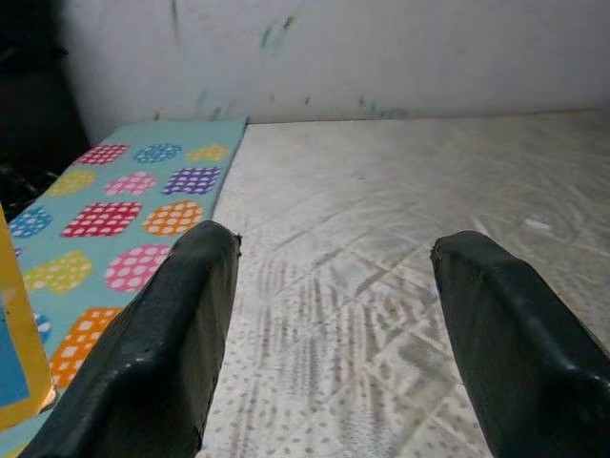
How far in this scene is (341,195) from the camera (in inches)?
34.83

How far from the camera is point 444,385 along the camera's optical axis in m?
0.478

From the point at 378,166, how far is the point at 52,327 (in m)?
0.767

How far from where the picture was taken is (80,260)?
2.367 feet

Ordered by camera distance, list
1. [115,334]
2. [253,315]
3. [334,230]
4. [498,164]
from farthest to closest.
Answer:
[498,164] → [334,230] → [253,315] → [115,334]

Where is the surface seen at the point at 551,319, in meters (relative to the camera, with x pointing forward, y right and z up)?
(0.064, 0.040, -0.015)

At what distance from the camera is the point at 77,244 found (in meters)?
0.762

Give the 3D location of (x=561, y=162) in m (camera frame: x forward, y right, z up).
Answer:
(0.979, 0.649, 0.161)

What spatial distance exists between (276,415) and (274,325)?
0.450 feet

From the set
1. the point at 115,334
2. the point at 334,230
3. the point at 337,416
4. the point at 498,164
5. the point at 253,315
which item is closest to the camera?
the point at 115,334

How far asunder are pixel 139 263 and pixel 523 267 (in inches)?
28.31

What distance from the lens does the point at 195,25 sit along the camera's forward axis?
118.7 centimetres

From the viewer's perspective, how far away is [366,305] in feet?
1.957

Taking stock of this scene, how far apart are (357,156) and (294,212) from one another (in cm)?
32.4

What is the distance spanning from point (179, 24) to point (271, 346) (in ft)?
3.504

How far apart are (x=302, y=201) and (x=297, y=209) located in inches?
1.32

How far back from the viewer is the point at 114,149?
114.2cm

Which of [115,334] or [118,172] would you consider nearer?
[115,334]

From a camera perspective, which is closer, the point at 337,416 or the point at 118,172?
the point at 337,416

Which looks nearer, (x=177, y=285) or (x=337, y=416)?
(x=177, y=285)

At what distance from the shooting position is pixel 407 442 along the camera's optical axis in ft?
1.394

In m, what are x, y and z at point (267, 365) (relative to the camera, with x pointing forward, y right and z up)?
(0.514, -0.049, -0.184)

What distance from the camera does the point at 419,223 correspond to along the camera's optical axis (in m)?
0.775
